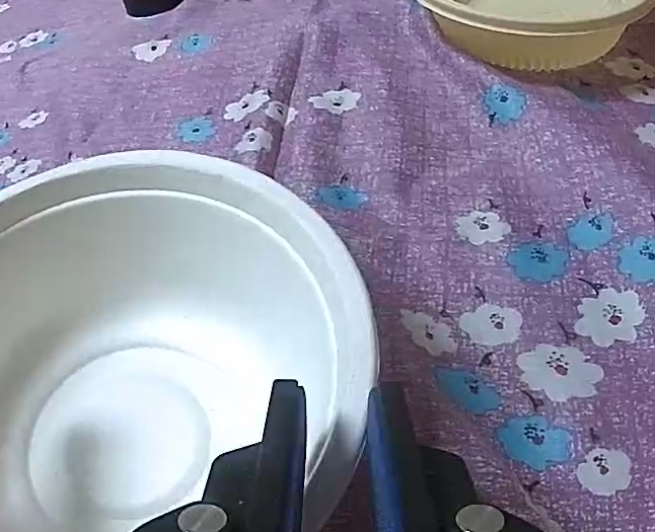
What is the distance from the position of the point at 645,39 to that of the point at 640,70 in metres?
0.037

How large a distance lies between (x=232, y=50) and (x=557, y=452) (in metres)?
0.296

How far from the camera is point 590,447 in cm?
17.4

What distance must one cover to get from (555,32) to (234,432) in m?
0.218

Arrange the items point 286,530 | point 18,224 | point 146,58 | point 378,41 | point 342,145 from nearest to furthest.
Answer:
point 286,530, point 18,224, point 342,145, point 378,41, point 146,58

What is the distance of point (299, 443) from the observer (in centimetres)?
10.6

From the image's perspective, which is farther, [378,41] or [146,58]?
[146,58]

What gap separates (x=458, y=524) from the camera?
0.081 m

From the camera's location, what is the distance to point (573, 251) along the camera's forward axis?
224 mm

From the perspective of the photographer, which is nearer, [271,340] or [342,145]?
[271,340]

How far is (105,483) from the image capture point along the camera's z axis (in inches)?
6.94

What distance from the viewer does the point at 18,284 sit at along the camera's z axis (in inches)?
7.66

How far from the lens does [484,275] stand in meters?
0.225

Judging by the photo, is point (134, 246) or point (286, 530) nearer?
point (286, 530)

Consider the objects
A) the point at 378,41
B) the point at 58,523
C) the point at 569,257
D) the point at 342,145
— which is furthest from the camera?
the point at 378,41

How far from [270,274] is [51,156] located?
0.693ft

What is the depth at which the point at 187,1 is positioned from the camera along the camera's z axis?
0.432 meters

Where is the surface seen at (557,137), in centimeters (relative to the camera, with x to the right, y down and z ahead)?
(10.0, -5.5, 25.4)

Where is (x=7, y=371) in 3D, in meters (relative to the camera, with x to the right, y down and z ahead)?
(-0.108, 0.037, 0.190)

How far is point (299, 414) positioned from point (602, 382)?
0.120 m

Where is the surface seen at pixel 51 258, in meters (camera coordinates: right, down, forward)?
(-0.094, -0.002, 0.199)

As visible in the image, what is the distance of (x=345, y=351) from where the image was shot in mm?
146
